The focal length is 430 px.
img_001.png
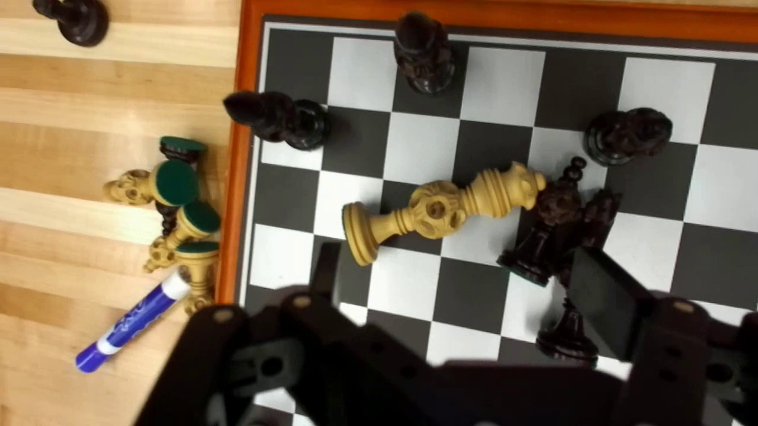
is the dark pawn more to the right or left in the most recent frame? right
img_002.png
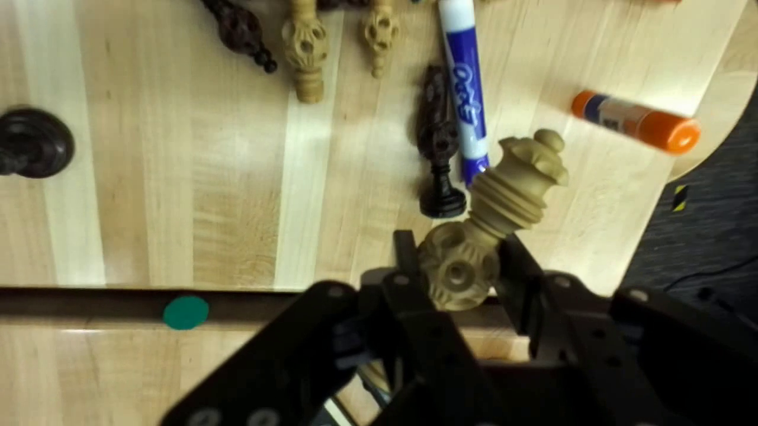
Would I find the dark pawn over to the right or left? left
